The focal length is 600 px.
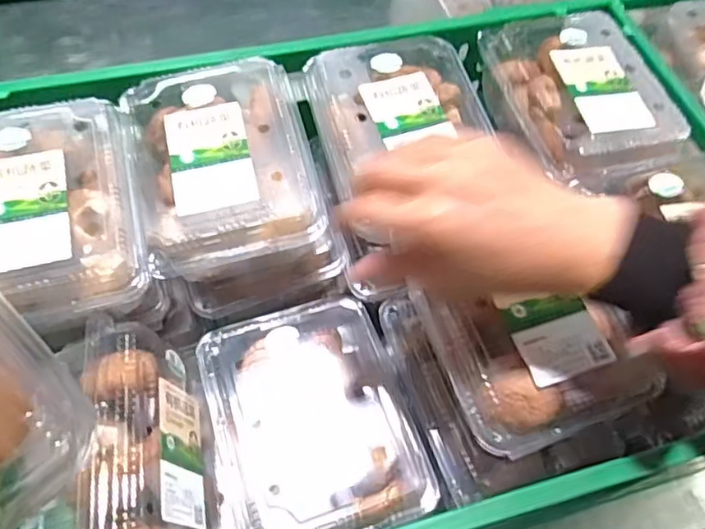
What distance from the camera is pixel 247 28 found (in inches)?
33.17

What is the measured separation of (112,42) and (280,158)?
0.531m

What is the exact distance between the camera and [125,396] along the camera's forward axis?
1.183 feet

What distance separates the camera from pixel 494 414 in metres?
0.363

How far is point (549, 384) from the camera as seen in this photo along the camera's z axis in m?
0.354

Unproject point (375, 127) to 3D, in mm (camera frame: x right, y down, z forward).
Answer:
(17, -103, 453)

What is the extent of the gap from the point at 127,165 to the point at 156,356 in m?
0.144

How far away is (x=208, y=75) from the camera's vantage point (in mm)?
475

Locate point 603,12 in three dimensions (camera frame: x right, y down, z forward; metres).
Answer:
(0.225, -0.226, 0.541)

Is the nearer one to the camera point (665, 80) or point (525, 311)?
point (525, 311)

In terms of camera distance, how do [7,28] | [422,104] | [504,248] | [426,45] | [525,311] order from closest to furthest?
[504,248]
[525,311]
[422,104]
[426,45]
[7,28]

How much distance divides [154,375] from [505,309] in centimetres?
23.0

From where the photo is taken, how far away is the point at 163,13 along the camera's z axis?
852 mm

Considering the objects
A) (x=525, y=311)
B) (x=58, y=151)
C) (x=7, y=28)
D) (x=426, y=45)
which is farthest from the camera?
(x=7, y=28)

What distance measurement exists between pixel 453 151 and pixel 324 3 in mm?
625

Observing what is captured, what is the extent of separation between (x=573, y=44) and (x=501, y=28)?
6.3 centimetres

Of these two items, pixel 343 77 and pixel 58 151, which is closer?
pixel 58 151

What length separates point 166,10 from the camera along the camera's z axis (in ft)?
2.805

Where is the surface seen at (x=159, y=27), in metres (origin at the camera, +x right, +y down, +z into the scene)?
(-0.268, -0.330, 0.840)

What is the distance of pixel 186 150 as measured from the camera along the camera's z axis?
0.429m

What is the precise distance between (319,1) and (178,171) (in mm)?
545

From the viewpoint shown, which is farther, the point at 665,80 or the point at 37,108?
the point at 665,80

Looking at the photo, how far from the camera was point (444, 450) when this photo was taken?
42.3cm
